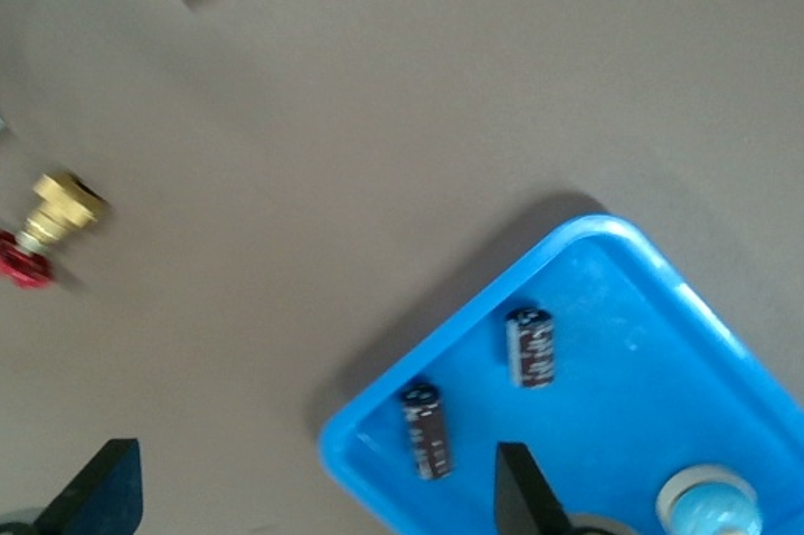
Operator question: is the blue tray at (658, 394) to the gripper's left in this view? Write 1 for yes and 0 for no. 0
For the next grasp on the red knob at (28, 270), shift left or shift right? left
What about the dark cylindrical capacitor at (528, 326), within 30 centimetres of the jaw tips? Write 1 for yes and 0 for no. 1
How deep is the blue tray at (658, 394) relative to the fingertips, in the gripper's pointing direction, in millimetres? around 251 millimetres
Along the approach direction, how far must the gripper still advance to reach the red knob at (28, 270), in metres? around 0.228 metres
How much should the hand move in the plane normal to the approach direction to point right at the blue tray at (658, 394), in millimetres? right 222 millimetres, down 64 millimetres
